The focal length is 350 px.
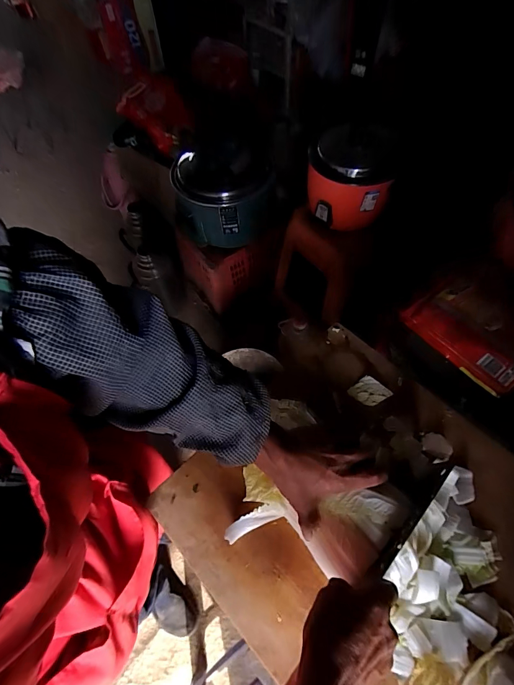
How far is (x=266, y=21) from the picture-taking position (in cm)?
218.0

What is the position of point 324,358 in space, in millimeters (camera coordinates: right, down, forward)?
(109, 27, 562)

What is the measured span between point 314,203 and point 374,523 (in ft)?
3.04

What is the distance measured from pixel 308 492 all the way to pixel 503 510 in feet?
0.85

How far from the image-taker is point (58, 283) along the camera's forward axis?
24.2 cm

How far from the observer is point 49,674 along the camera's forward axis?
1.123 ft

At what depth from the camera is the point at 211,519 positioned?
0.44m

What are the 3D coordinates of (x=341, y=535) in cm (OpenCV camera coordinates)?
(9.2, 20.8, 37.6)

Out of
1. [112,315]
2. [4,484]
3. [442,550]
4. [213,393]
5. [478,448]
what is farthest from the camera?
[478,448]

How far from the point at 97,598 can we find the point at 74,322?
0.989 feet

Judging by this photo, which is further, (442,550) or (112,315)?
(442,550)

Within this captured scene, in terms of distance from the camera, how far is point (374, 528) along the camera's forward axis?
366 millimetres

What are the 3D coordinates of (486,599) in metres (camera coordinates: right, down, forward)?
(0.253, 0.283, 0.384)

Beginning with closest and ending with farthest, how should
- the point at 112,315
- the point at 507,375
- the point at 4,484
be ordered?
the point at 4,484, the point at 112,315, the point at 507,375

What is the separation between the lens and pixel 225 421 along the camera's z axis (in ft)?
1.10

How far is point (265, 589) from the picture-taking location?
40.1 cm

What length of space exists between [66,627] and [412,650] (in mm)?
350

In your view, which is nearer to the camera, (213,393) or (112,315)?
(112,315)

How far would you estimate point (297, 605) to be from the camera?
1.285 feet

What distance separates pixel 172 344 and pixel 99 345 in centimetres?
7.4

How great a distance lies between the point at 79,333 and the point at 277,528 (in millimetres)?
334

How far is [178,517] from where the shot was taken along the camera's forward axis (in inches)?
17.45

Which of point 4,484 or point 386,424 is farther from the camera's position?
point 386,424
